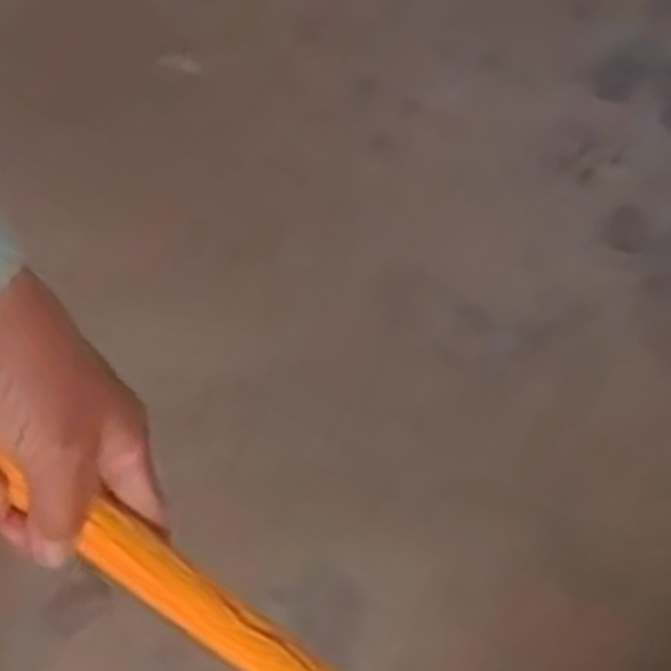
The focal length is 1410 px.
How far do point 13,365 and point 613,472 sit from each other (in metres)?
0.983

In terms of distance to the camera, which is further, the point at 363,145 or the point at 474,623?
the point at 363,145

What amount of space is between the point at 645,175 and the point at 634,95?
0.098 metres

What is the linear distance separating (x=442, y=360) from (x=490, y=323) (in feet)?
0.250

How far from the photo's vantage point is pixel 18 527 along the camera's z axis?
52.7 centimetres

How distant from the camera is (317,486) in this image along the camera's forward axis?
1.299 metres

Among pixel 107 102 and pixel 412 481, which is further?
pixel 107 102

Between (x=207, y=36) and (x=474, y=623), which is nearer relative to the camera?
(x=474, y=623)

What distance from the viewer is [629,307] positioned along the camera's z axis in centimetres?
150.3

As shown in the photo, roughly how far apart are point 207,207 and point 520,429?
15.55 inches

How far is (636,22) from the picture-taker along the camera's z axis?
1.629 m

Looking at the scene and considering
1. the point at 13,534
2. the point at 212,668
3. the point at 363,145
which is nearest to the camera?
the point at 13,534

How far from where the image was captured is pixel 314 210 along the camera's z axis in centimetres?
152.8

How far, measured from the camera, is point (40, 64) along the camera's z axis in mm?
1597

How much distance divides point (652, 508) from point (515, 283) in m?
0.276

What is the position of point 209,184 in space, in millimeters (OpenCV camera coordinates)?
(-136, -163, 1503)

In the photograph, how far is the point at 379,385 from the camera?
139.2 centimetres

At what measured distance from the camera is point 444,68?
161.0 centimetres

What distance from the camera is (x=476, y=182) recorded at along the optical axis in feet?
5.142

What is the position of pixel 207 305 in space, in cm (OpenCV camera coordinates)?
(-12.7, -3.0, 139.2)

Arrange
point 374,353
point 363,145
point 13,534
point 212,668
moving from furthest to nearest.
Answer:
1. point 363,145
2. point 374,353
3. point 212,668
4. point 13,534

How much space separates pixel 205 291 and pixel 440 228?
288mm

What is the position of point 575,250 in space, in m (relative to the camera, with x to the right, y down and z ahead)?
(0.254, -0.093, 1.531)
